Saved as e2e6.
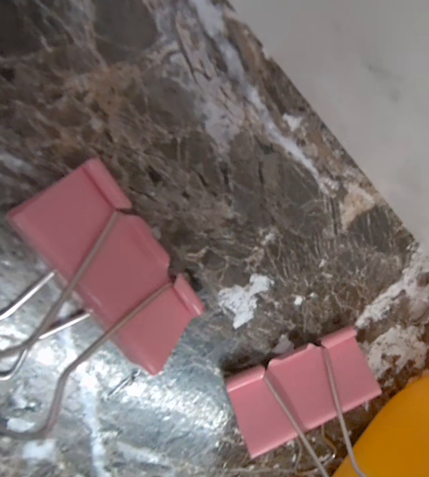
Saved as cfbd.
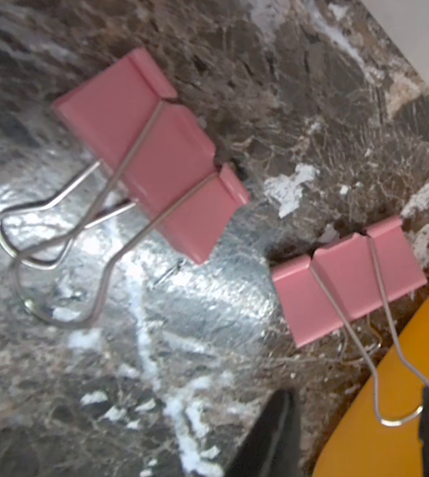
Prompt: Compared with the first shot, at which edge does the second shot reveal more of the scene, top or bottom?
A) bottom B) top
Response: A

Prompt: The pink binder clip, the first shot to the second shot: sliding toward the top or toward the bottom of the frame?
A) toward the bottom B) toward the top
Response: B

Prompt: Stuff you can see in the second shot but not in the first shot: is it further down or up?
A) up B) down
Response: B

